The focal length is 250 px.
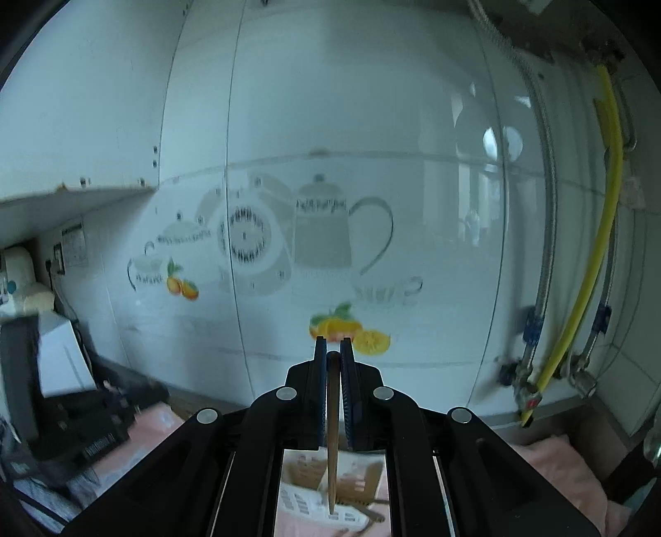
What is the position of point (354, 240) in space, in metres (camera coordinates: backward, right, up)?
(-0.272, 0.026, 0.044)

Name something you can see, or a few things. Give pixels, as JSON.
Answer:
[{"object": "yellow hose", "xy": [595, 269]}]

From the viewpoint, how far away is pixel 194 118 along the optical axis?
25.7 cm

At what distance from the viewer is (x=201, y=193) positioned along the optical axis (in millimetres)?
284

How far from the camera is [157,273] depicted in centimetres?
32.8

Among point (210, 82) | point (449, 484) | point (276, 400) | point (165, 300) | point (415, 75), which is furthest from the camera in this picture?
point (165, 300)

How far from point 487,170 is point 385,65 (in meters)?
0.169

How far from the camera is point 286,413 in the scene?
70mm

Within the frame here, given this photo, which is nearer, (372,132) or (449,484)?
(449,484)

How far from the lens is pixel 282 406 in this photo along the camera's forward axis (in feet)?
0.228

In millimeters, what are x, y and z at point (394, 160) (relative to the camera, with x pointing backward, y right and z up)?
(-242, 68, 127)

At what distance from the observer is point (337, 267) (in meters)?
0.283

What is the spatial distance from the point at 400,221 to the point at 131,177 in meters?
0.342

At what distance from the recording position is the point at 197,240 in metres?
0.302

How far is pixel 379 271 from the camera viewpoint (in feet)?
0.908

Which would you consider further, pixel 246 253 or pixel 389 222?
pixel 246 253

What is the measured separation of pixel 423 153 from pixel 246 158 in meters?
0.201

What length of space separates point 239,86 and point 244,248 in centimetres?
21.6
